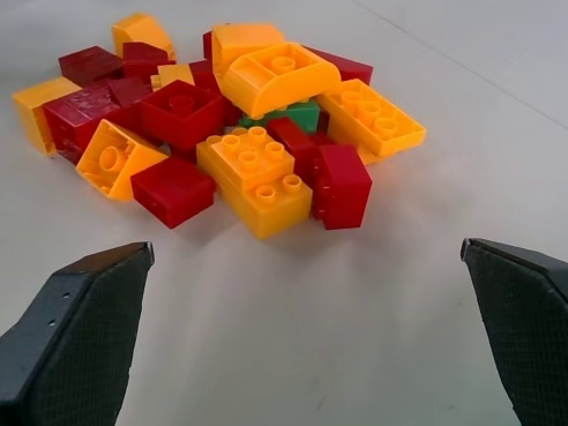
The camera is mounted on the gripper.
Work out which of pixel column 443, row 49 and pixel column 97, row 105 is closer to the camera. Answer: pixel column 97, row 105
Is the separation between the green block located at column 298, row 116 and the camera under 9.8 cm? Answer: No
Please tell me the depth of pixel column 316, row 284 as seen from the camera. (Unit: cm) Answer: 19.5
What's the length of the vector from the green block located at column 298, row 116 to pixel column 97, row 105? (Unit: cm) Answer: 9.7
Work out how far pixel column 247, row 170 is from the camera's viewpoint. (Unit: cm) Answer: 19.5
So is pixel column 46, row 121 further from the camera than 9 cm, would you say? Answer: Yes
